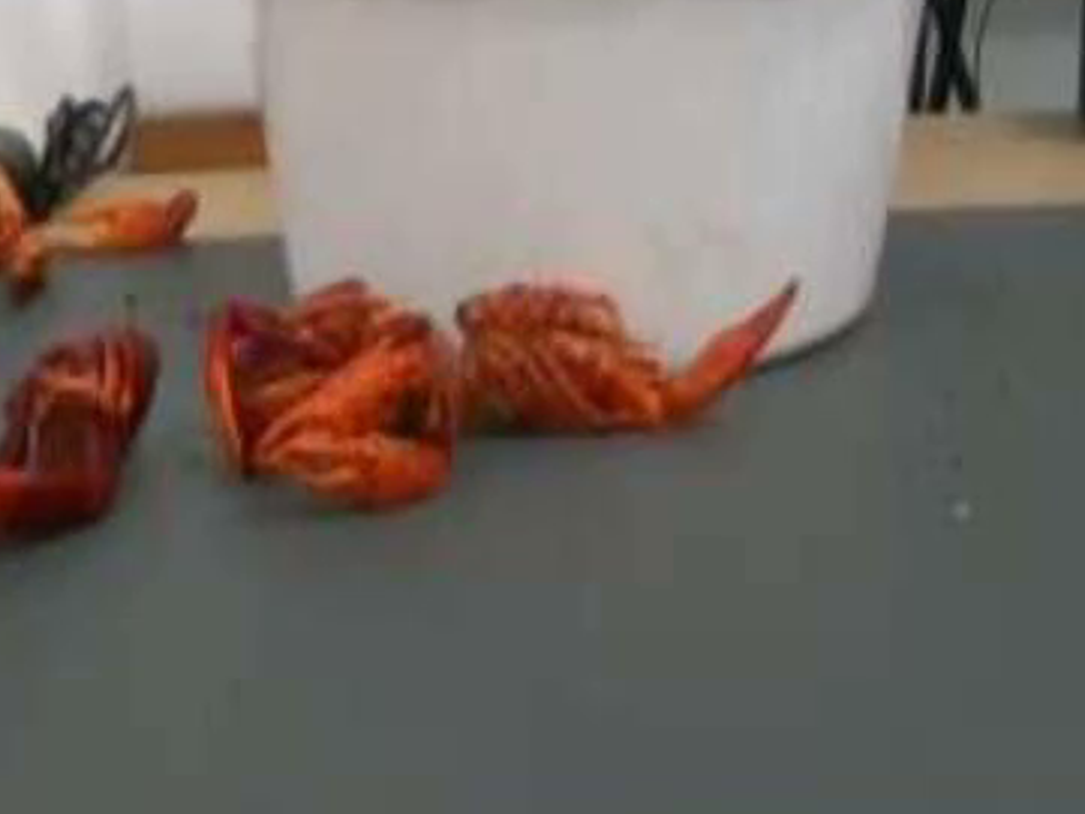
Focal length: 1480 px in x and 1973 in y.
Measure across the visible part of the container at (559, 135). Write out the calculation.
True size ~ 18.1 cm
Edge pixels: (270, 142), (901, 127)
Apparent size = sqrt((901 - 270)**2 + (142 - 127)**2) = 631 px
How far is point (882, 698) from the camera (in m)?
0.26
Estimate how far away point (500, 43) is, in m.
0.37
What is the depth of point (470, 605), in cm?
29.7
